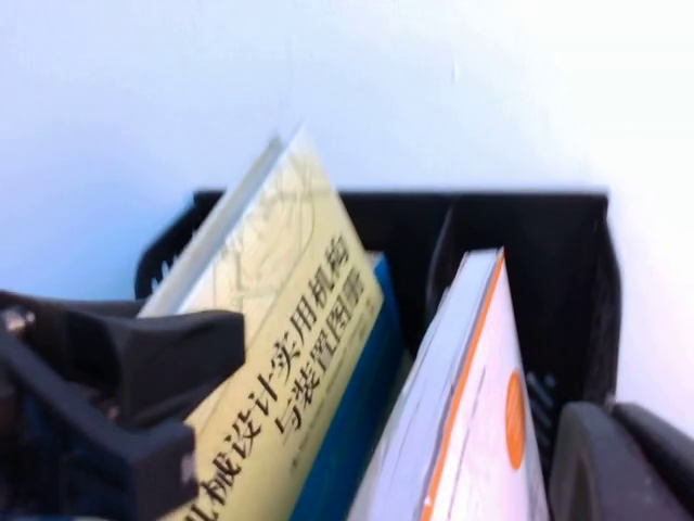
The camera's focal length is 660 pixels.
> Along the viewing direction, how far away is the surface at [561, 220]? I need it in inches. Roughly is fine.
Approx. 15 inches
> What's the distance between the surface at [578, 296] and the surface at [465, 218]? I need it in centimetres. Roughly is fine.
Approx. 8 centimetres
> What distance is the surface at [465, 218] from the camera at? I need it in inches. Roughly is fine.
Approx. 16 inches
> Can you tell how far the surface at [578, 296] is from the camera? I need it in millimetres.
Approx. 401 millimetres
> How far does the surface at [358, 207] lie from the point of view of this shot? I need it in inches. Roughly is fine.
Approx. 17 inches
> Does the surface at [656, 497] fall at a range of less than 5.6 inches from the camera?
Yes
